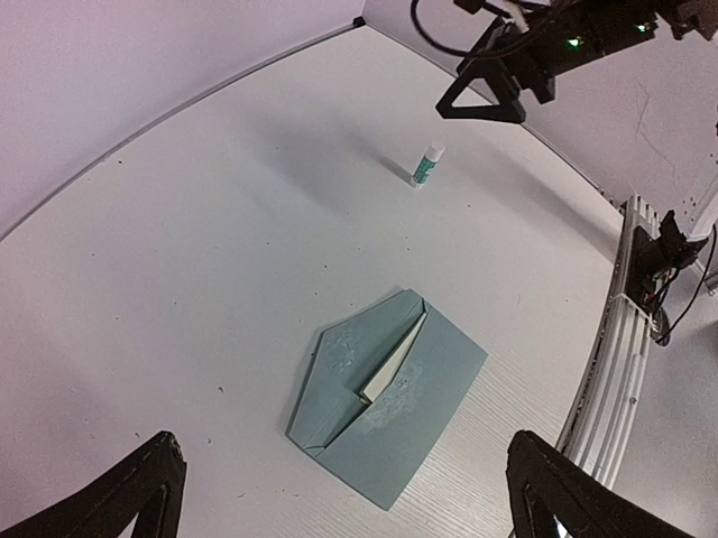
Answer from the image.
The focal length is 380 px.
Which side of the letter is its far side from the gripper, right or left, as the camera sees it? Right.
With pixel x growing to the right, is the gripper's x-coordinate larger or smaller than the envelope's in the camera image? Smaller.
